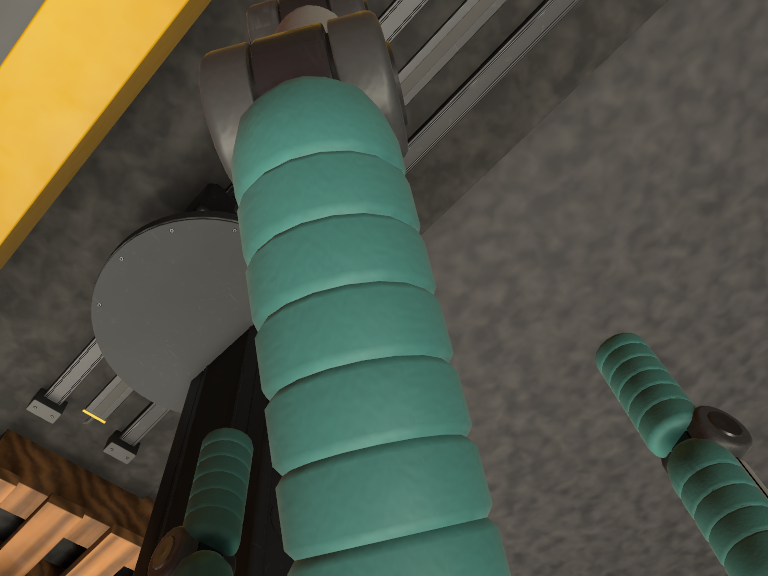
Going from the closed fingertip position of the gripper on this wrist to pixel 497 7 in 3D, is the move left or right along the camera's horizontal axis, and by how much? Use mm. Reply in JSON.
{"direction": "right", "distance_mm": 204}

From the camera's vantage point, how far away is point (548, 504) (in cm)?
183.1

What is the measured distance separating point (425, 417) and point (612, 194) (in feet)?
4.707

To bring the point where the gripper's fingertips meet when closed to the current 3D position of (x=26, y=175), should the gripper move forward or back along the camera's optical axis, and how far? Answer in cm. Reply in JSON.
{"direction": "forward", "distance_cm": 23.8}

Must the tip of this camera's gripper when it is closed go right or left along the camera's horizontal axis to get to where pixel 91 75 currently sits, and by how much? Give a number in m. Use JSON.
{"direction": "left", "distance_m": 0.185}

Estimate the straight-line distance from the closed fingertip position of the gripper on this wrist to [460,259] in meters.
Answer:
1.254

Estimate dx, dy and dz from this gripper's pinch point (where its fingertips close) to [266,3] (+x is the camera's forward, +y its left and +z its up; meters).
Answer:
(-0.080, 0.021, 0.048)

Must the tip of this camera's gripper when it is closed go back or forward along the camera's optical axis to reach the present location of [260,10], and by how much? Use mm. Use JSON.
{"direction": "back", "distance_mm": 81}

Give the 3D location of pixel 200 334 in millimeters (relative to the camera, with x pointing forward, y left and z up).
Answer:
(1162, 341, -86)

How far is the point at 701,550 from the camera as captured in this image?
199.6 cm

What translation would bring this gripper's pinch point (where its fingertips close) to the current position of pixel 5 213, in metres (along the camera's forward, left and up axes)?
(0.249, 0.260, 0.055)

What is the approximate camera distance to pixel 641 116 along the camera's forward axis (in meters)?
1.293

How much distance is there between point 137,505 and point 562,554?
1.265 metres

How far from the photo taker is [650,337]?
156.9cm

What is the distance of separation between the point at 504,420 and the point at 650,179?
2.324 ft

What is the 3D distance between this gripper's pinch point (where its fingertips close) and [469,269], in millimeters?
1271

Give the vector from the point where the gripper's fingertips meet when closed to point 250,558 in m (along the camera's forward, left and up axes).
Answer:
(0.488, 0.145, -0.283)

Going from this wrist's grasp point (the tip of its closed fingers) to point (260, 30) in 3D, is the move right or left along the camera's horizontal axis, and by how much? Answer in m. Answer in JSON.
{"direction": "left", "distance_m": 0.022}

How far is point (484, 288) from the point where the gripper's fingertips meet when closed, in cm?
130.4

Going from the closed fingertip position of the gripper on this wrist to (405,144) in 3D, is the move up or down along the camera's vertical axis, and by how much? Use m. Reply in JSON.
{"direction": "up", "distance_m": 0.019}
